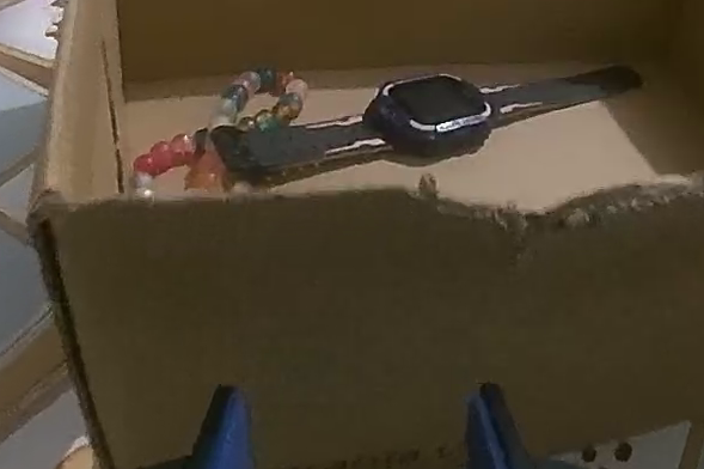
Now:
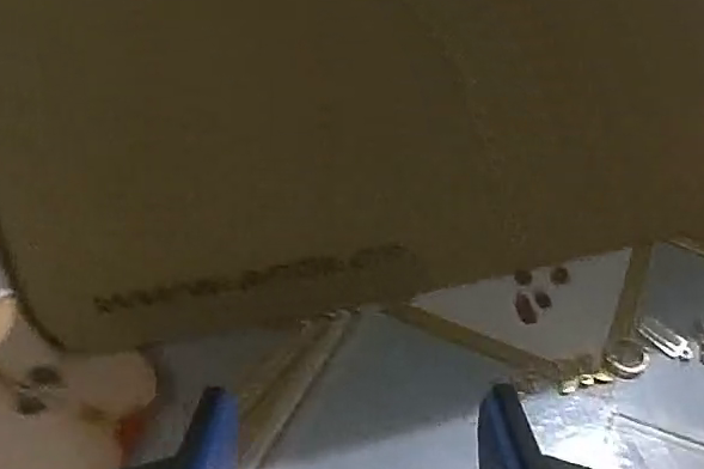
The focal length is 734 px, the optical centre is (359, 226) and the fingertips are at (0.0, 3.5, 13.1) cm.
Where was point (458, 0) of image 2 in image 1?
[575, 250]
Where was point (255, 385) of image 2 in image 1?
out of view
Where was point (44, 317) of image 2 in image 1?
out of view
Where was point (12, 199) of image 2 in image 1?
[110, 394]
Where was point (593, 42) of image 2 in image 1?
[695, 276]
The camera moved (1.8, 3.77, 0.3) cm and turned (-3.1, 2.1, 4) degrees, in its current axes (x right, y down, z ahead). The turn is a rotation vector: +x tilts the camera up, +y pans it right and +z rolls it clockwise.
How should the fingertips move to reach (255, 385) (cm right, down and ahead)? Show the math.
Match in image 1: out of view, so can't triangulate
Depth ≈ 17.7 cm
Right of the camera = (x − centre x) × depth ÷ focal length = (255 − 359) × 17.7 ÷ 734 = -2.5 cm
Down from the camera = (y − centre y) × depth ÷ focal length = (385 − 226) × 17.7 ÷ 734 = 3.8 cm
Offset = (right, down, depth) − fingertips = (-2.5, 3.8, 17.7) − (0.0, 3.5, 13.1) = (-2.5, 0.3, 4.6) cm
If I closed now, would that point be between the fingertips? no
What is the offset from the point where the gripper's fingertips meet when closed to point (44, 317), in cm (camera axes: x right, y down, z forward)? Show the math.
Match in image 1: out of view, so can't triangulate
Depth ≈ 16.2 cm
Right of the camera ≈ -7.5 cm
Down from the camera ≈ 2.2 cm
Offset = (right, down, depth) − fingertips = (-7.5, 2.2, 16.2) − (0.0, 3.5, 13.1) = (-7.5, -1.3, 3.1) cm
If I closed now, would that point be between the fingertips? no
